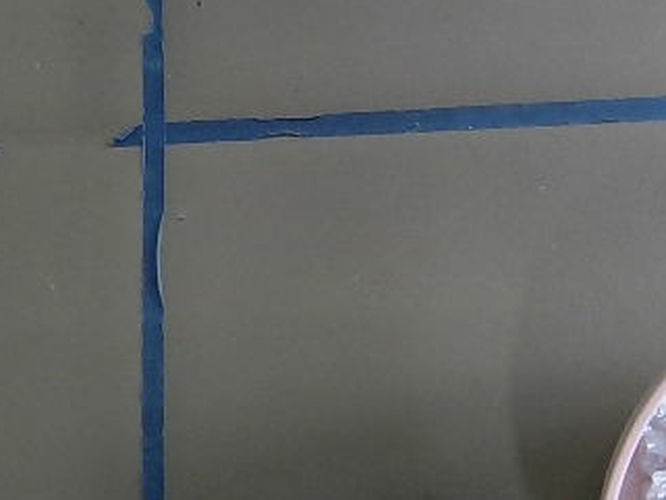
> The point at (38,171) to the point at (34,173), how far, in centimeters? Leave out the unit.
0.2
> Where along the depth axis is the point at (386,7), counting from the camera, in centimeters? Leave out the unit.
40.9
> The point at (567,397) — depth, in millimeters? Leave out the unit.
399
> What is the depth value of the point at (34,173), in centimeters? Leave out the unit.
41.9
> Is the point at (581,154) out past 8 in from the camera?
Yes.
